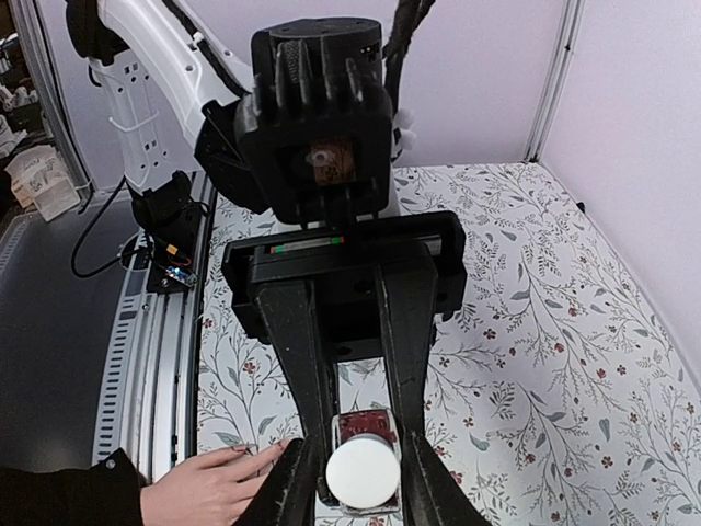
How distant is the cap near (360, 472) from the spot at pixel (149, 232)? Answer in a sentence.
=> The estimated distance from the cap near (360, 472) to the spot at pixel (149, 232) is 19.9 inches.
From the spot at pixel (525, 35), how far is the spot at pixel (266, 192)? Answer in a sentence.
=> The direct distance between the spot at pixel (525, 35) and the spot at pixel (266, 192) works out to 30.3 inches.
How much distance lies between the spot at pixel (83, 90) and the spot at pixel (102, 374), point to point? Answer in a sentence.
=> The distance from the spot at pixel (83, 90) to the spot at pixel (102, 374) is 20.1 inches.
